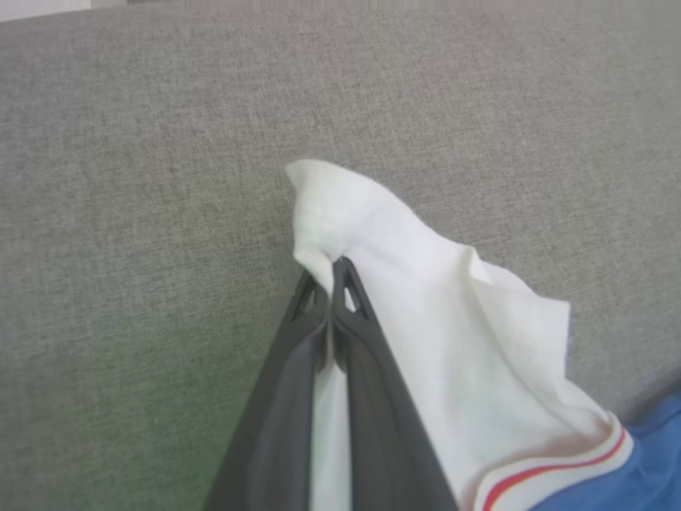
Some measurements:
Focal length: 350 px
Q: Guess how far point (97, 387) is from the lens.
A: 96 mm.
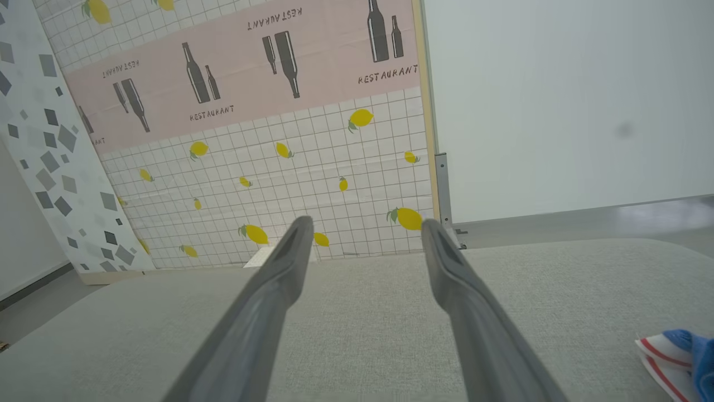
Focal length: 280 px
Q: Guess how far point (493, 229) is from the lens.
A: 1103 mm.
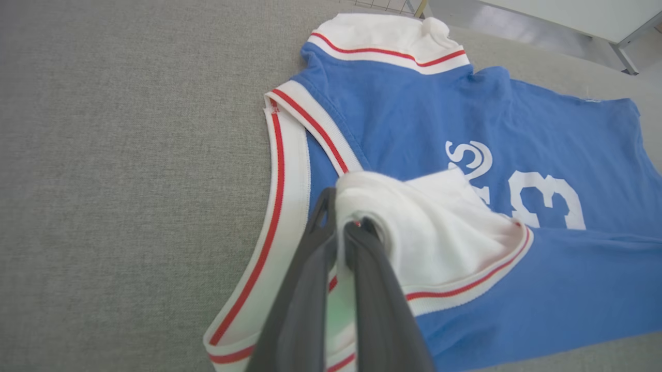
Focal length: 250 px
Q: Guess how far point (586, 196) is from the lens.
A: 229 mm.
